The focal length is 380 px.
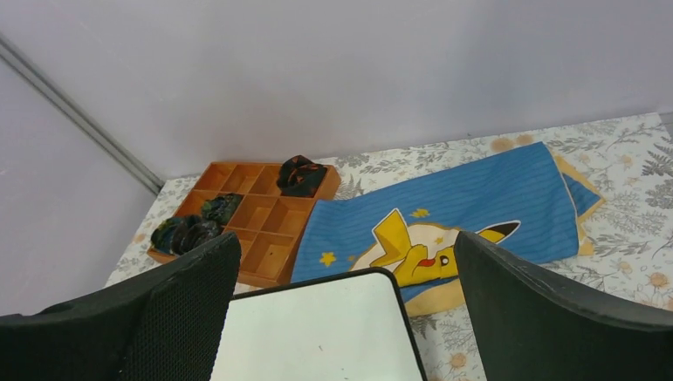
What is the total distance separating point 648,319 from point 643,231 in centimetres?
57.5

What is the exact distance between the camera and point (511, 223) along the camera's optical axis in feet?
1.841

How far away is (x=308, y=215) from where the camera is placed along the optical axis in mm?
692

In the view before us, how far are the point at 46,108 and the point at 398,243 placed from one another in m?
0.802

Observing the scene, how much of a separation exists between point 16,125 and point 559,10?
1.005 meters

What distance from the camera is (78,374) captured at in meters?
0.062

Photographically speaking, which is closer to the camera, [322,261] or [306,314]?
[306,314]

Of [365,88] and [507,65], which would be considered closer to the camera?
[507,65]

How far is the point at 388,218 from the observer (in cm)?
66.8

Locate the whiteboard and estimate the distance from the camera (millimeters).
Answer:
(313, 341), 433 millimeters

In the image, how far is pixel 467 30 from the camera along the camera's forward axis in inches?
22.68

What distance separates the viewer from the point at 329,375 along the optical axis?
44.2 centimetres

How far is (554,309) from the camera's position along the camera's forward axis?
7.6 cm

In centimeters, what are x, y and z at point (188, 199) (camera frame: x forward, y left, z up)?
(86.9, 33.6, -2.0)

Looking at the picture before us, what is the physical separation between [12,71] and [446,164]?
2.905 feet

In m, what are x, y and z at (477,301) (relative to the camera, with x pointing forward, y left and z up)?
(0.122, -0.047, -0.036)

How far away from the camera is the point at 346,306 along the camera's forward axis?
0.410 meters

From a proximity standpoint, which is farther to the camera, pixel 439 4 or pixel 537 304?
pixel 439 4
